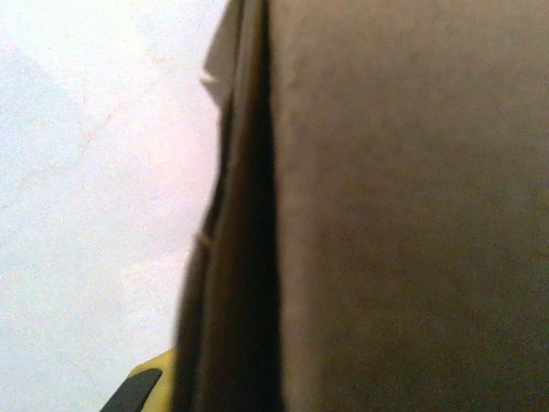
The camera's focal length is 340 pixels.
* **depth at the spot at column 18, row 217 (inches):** 7.3
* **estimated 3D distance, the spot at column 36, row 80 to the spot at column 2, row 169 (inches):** 2.3
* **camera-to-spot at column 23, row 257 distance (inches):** 7.1
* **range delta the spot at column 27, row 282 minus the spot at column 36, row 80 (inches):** -1.1
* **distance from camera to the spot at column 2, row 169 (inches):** 7.5
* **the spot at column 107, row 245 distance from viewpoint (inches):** 7.1
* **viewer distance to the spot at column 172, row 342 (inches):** 6.6
